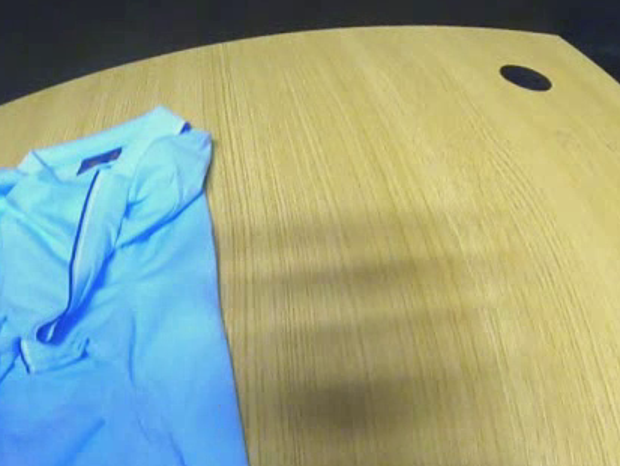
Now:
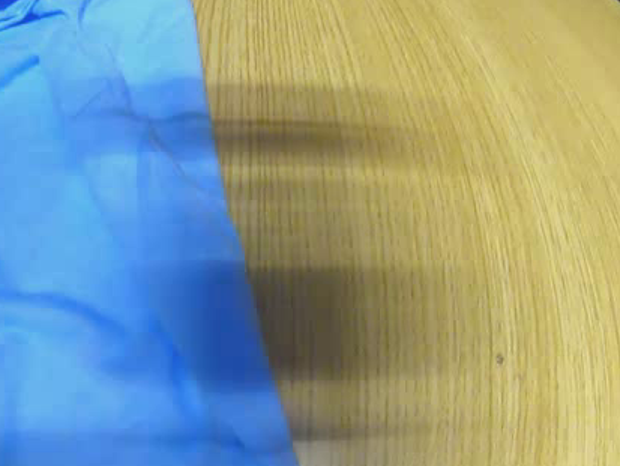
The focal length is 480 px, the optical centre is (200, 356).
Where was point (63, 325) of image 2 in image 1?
out of view
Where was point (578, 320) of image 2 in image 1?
out of view
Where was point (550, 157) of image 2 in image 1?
[553, 449]
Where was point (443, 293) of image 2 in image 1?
out of view
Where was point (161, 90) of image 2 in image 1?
[213, 460]
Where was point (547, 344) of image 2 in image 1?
out of view
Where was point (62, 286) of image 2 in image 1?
out of view
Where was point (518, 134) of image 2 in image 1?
[525, 434]
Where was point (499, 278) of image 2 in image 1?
out of view
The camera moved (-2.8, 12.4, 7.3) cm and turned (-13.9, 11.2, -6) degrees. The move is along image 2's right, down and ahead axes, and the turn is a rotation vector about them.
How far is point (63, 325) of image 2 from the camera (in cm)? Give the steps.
Same point in image 1: out of view, so can't triangulate
Depth by eye: about 15.4 cm
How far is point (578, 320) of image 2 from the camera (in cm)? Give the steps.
Same point in image 1: out of view, so can't triangulate
Depth by eye: about 14.7 cm
